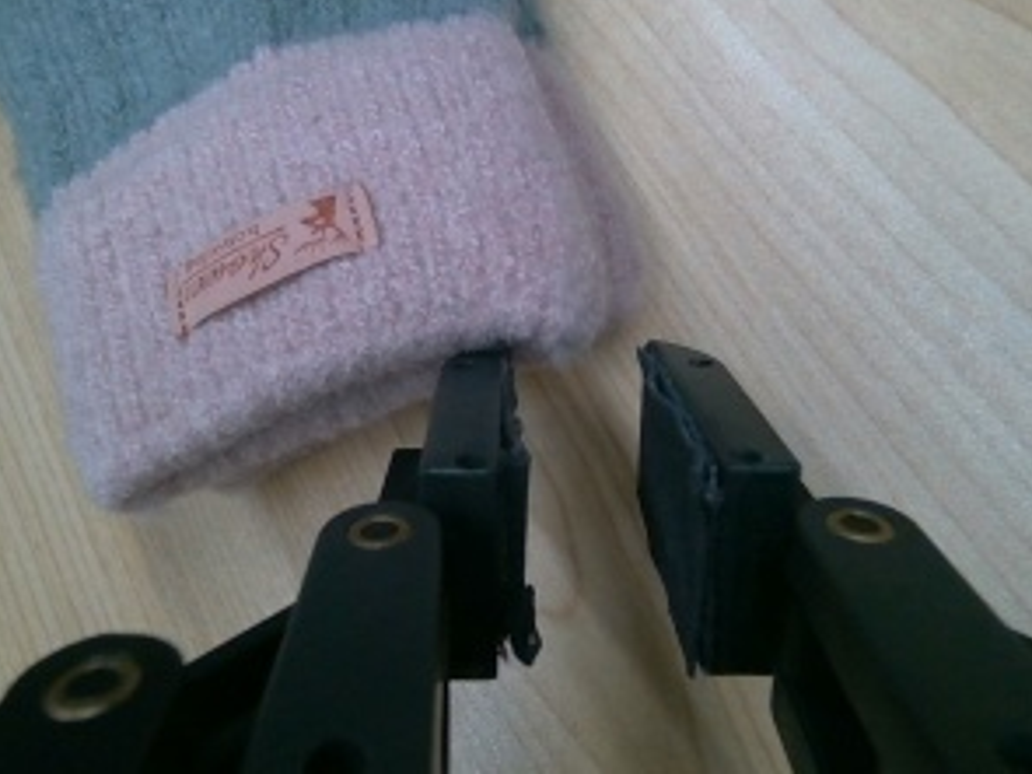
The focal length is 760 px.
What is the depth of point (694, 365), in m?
0.092
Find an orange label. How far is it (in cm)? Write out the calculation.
Location: (309, 232)
Edges: (170, 301), (369, 207)
Size in pixels = √((369 - 170)² + (301 - 207)²) = 220 px
Real size ≈ 3.3 cm
Depth = focal length × real size / size in pixels = 760 × 3.3 / 220 = 11.4 cm
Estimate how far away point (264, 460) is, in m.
0.120
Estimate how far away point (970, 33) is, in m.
0.125
